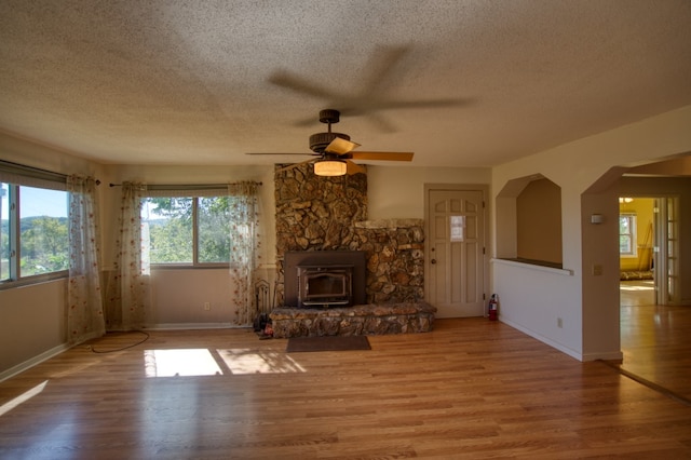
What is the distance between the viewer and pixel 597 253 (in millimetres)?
3672

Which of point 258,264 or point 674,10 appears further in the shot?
point 258,264

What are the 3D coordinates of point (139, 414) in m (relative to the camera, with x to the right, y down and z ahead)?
(-1.65, 1.48, 2.66)

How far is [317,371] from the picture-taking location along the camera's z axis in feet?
11.2

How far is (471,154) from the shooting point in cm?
448

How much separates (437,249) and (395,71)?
12.5 feet

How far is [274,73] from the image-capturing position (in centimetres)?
206

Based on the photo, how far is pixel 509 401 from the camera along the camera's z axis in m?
2.83

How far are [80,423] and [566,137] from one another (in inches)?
204

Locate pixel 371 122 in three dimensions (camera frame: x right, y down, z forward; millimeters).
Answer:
(243, -987, 3043)

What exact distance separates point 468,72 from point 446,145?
1.91 metres

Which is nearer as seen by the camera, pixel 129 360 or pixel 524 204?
pixel 129 360

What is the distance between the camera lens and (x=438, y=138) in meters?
3.64

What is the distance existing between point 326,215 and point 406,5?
12.4 ft

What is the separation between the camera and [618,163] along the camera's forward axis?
3248 millimetres

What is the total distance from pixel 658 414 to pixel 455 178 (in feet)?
12.1

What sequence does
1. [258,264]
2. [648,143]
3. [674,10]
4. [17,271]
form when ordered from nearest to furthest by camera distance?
1. [674,10]
2. [648,143]
3. [17,271]
4. [258,264]

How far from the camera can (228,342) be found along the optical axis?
4.34 metres

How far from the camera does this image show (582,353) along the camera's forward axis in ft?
11.9

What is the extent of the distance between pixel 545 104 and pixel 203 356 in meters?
4.25

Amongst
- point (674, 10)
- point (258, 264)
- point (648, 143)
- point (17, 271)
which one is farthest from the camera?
point (258, 264)

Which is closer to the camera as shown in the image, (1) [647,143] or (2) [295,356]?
(1) [647,143]

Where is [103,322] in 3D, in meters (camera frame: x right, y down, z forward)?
(-3.37, 1.28, 4.61)
